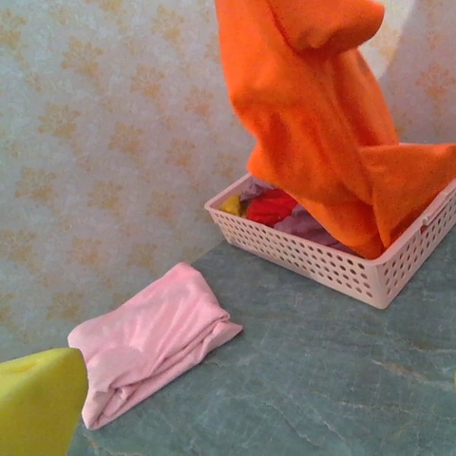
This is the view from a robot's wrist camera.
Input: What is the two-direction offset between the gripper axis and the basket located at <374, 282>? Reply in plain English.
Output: The in-plane displacement from the gripper axis to the basket located at <374, 282> amounts to 11.2 centimeters right and 15.7 centimeters down.
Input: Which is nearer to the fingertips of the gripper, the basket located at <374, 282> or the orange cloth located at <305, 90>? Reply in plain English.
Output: Go with the orange cloth.
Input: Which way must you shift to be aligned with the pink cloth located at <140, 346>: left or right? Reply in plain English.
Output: left
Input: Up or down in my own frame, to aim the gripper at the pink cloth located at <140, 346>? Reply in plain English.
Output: In gripper coordinates, the vertical direction toward the pink cloth located at <140, 346> is down.
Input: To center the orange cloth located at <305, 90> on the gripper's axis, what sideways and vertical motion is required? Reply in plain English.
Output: The gripper should go 2.6 centimeters right and 4.2 centimeters up.
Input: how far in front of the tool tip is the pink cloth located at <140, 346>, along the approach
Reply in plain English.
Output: Approx. 28.2 centimeters.
